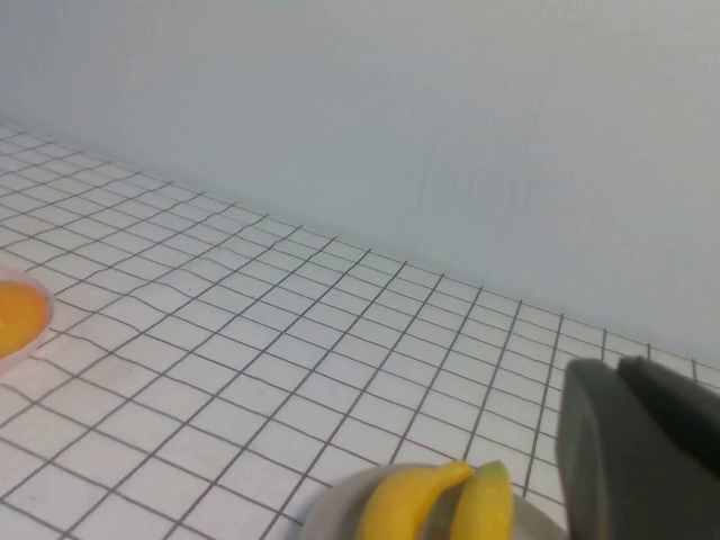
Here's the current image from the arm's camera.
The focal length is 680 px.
- Please tell me the depth of the pale wall @ 393,135 as seen from the camera. (Unit: inches) A rough figure will do.
- About 30 inches
- Please tell me the depth of the spot at pixel 682,204 as seen from the camera. (Unit: inches) A rough figure will do.
- About 27 inches
- Please tell me the depth of the spot at pixel 408,317 as seen from the camera. (Unit: inches) A rough figure will do.
- About 28 inches
- Please tell me the depth of the spot at pixel 475,359 as seen from the camera. (Unit: inches) A rough figure will do.
- About 26 inches
- Please tell me the depth of the spot at pixel 484,142 as seen from the camera. (Unit: inches) A rough figure will do.
- About 29 inches
- Please tell me the depth of the spot at pixel 671,439 as seen from the camera. (Unit: inches) A rough figure will do.
- About 3 inches
